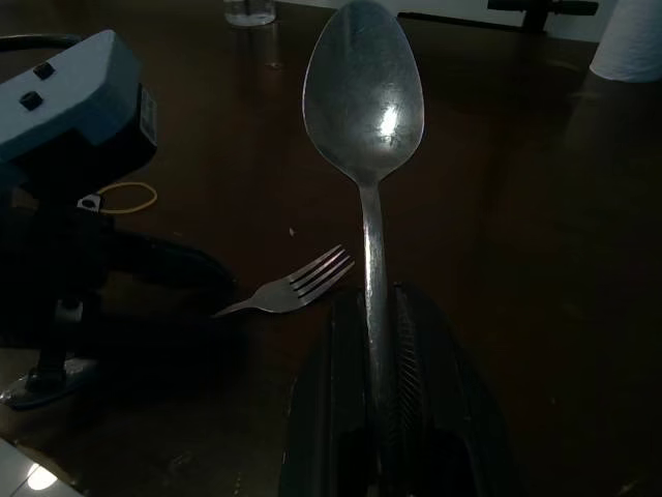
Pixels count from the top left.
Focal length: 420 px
Which is farther from the spot the photo was taken from, the surface at 368,228 or the fork at 295,288? Reply in plain English.
Answer:
I'd go with the fork at 295,288.
How far does the camera sit from the surface at 566,259? Reply in plain English.
Answer:
That's 23.1 centimetres.
How far is the surface at 290,253 from where the picture was taken? Reply in plain English.
Answer:
Its depth is about 23.3 centimetres.
What depth does the camera see the surface at 611,156 at? Reply in plain English.
Answer:
The camera is 31.6 centimetres from the surface at 611,156.
Camera-to-surface at 264,194 range? Reply in plain English.
Answer:
The surface at 264,194 sits about 27.3 centimetres away.
